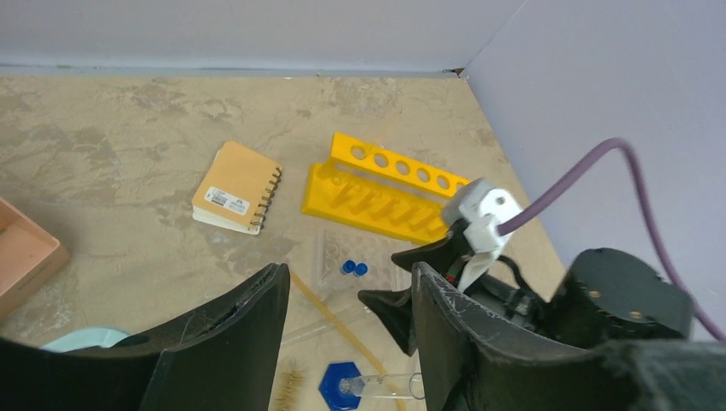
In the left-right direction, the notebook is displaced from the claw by 0.160 meters left.
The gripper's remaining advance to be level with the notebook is 0.243 meters.
